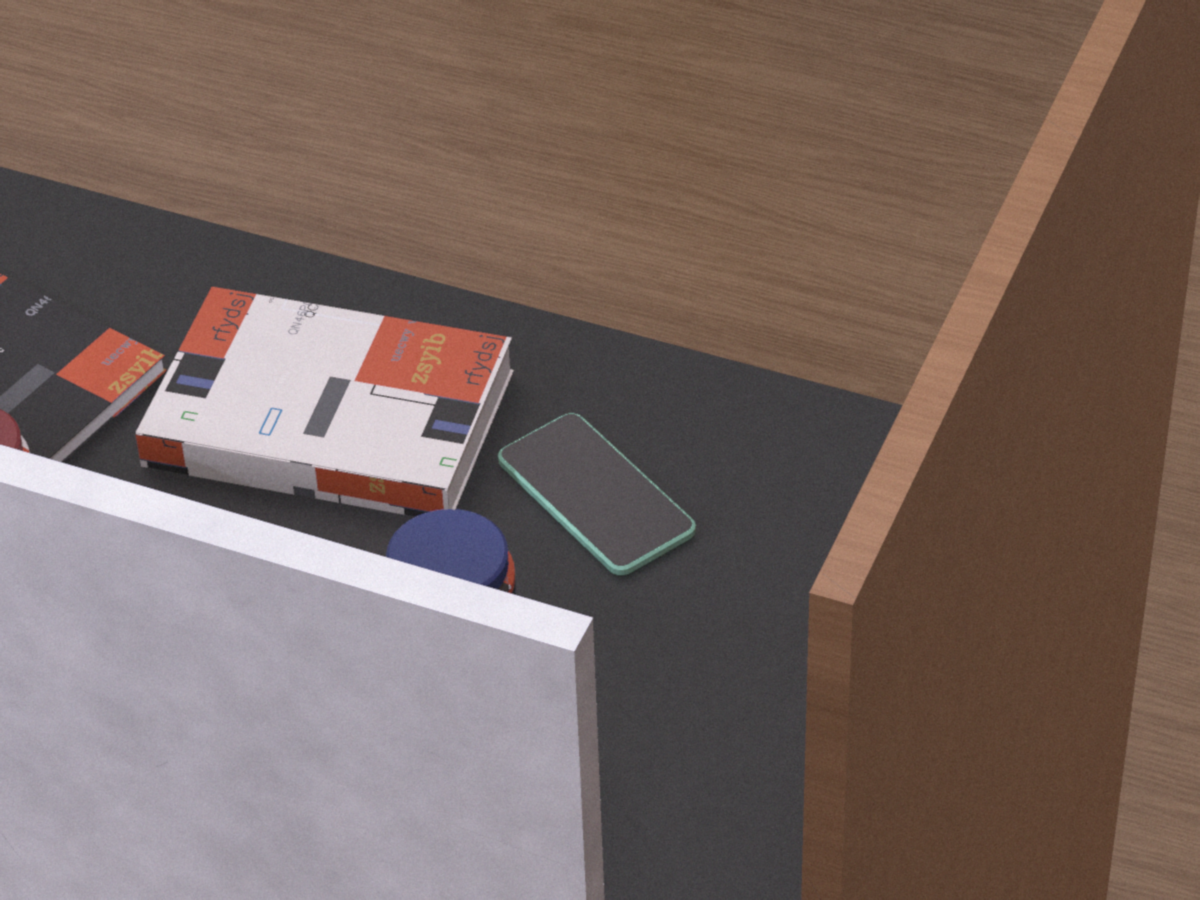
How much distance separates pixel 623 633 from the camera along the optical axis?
7.180 feet

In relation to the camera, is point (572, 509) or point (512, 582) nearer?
point (512, 582)

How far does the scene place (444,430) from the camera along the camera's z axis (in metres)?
2.28

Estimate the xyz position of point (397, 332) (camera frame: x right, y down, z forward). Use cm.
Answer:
(-14.2, -8.2, 234.9)

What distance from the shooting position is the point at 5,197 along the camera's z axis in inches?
98.90

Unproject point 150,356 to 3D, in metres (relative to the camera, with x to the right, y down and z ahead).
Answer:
(-0.316, -0.066, 2.363)

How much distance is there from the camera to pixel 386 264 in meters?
3.68

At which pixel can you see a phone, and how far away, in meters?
(596, 494), 2.266 meters

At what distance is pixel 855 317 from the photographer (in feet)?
11.82

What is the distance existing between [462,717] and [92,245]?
3.583ft

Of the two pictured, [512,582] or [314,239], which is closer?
[512,582]

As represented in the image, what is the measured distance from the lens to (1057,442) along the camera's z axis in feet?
6.08

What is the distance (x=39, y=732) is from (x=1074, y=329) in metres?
0.60

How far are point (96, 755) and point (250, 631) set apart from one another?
0.524ft

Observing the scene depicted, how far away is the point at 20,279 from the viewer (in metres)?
2.45

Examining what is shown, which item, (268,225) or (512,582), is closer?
(512,582)

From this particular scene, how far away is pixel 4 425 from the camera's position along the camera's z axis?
2.18 m

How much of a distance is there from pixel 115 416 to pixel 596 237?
141.8 centimetres
